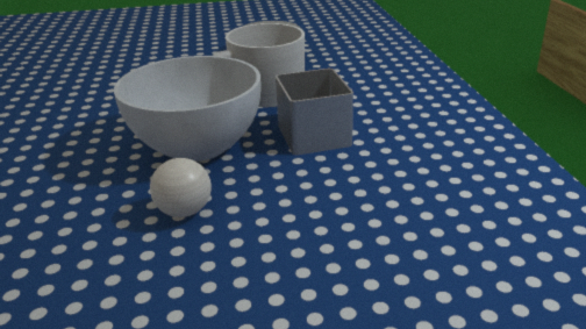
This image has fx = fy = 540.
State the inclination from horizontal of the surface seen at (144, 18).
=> 0 deg.
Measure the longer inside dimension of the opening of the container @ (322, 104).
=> 6.0 cm.
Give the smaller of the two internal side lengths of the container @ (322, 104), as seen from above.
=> 5.3 cm.
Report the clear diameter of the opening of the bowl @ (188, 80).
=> 11.4 cm.
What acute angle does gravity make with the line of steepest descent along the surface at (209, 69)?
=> 6 deg.
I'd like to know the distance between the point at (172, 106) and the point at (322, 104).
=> 14.9 cm.
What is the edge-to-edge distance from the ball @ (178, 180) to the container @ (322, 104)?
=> 9.2 cm.
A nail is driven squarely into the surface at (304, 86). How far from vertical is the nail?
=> 90 deg.
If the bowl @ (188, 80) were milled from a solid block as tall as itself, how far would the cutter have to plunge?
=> 6.1 cm.
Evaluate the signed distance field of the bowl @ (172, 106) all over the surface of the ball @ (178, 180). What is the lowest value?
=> 2.4 cm.
